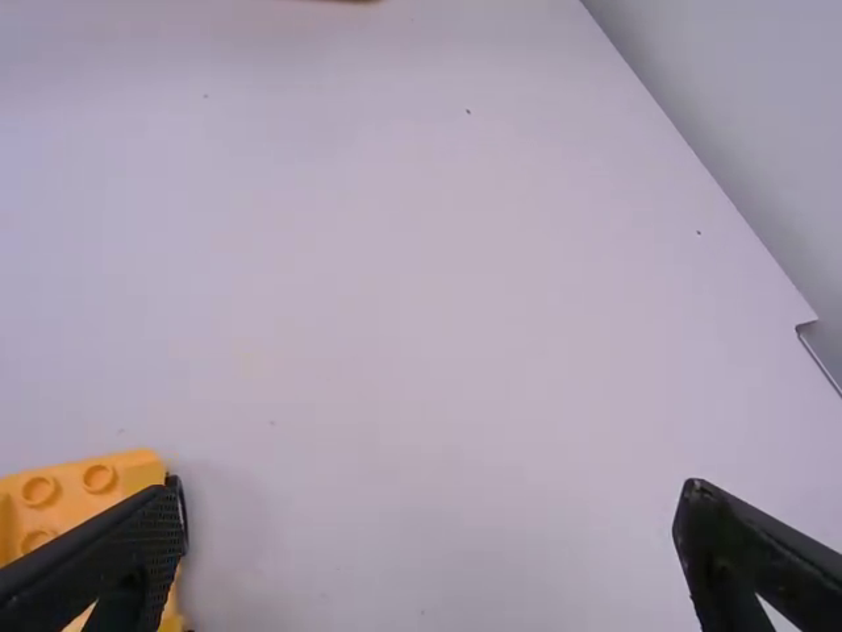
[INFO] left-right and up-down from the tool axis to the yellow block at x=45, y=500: left 11.3 centimetres, down 4.1 centimetres
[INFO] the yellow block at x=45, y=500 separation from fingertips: 12.8 centimetres
